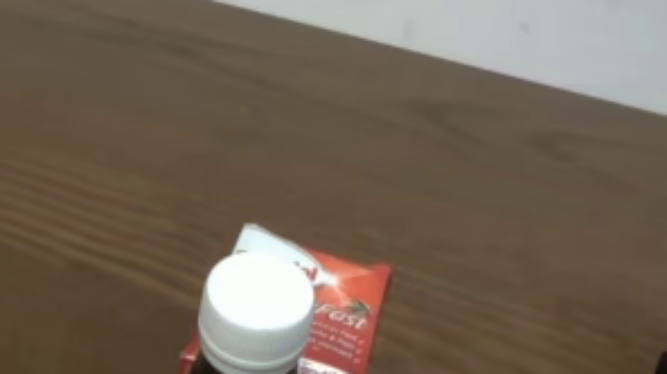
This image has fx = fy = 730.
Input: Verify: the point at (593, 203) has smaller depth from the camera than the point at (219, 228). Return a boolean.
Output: False
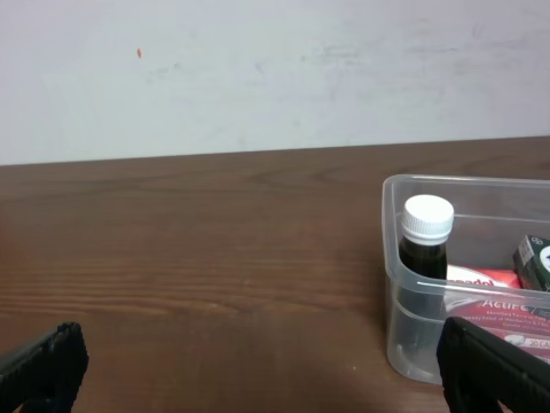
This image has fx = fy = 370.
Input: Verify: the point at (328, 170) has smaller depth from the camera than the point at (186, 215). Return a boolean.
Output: False
